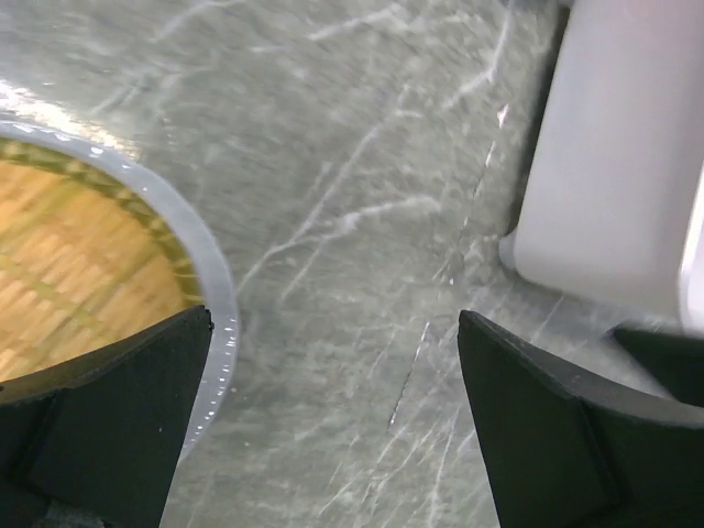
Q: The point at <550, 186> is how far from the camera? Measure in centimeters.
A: 37.0 centimeters
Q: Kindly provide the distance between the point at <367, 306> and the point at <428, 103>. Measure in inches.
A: 6.8 inches
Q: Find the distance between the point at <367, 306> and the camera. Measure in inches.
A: 13.8 inches
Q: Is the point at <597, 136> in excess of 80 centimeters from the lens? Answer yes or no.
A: no
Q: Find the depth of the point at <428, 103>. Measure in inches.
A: 14.0 inches
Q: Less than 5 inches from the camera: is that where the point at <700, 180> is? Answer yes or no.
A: no
